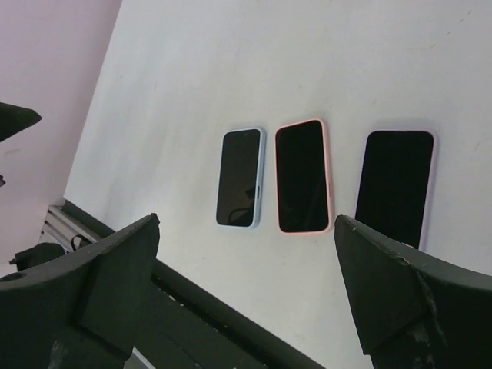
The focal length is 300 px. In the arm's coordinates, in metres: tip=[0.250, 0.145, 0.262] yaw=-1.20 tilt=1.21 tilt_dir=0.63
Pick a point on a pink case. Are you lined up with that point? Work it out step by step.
Pink case: at (324, 126)
Going straight down, the gripper lands at: (366, 243)
Gap right in the image: about -0.034 m
Gap up in the image: about 0.149 m
Image right, in the arm's axes = (cos(yaw), sin(yaw)) = (cos(-1.20), sin(-1.20)) = (0.362, -0.932)
Image up, in the arm's axes = (-sin(yaw), cos(yaw)) = (0.932, 0.362)
Move = gap right * image right + gap up * image up = -0.034 * (0.362, -0.932) + 0.149 * (0.932, 0.362) = (0.127, 0.086) m
Goal = tip + move = (0.250, 0.145) + (0.127, 0.086) = (0.377, 0.231) m
Length of the move = sqrt(0.127^2 + 0.086^2) = 0.153 m
Lined up (within 0.02 m)? 0.153 >= 0.02, so no
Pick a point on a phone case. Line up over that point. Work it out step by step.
Phone case: at (257, 207)
Going straight down, the gripper lands at: (366, 243)
Gap right in the image: about -0.143 m
Gap up in the image: about 0.055 m
Image right, in the arm's axes = (cos(yaw), sin(yaw)) = (cos(-1.20), sin(-1.20)) = (0.362, -0.932)
Image up, in the arm's axes = (-sin(yaw), cos(yaw)) = (0.932, 0.362)
Move = gap right * image right + gap up * image up = -0.143 * (0.362, -0.932) + 0.055 * (0.932, 0.362) = (-0.001, 0.153) m
Goal = tip + move = (0.250, 0.145) + (-0.001, 0.153) = (0.249, 0.298) m
Length of the move = sqrt((-0.001)^2 + 0.153^2) = 0.153 m
Lined up before the move (within 0.02 m)? 0.153 >= 0.02, so no
